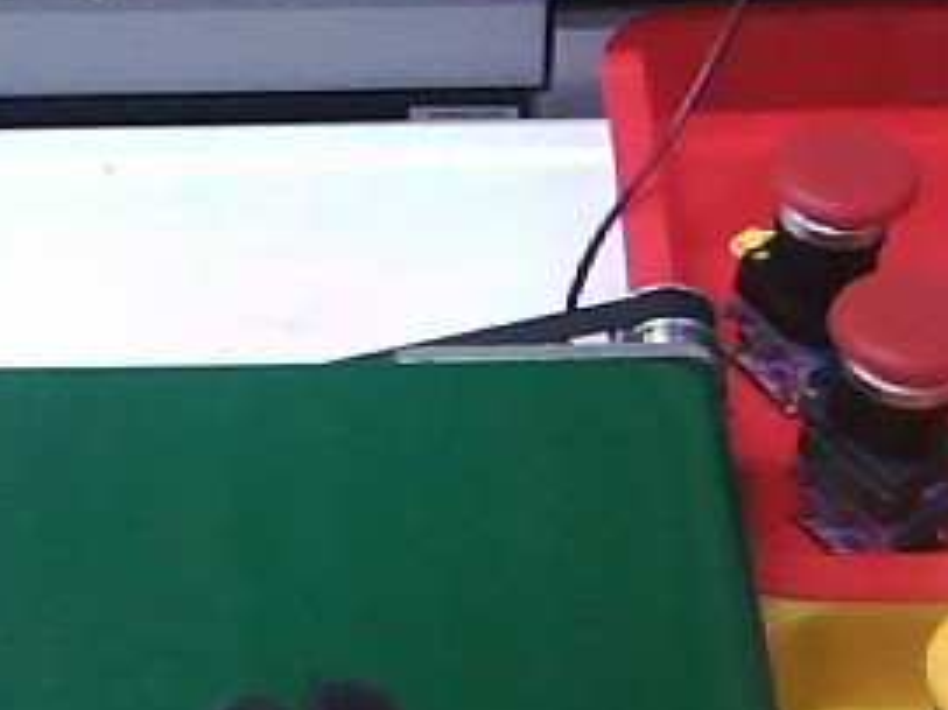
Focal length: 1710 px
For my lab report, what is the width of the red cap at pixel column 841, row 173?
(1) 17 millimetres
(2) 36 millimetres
2
